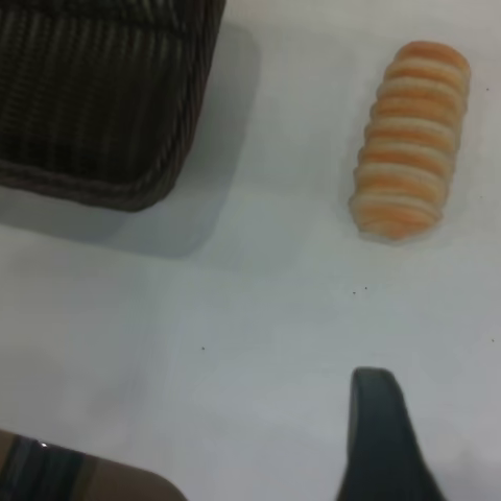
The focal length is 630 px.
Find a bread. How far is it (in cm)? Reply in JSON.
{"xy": [409, 157], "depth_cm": 42.1}
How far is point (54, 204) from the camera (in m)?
0.496
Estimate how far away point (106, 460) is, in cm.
42.9
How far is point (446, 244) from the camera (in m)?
0.445
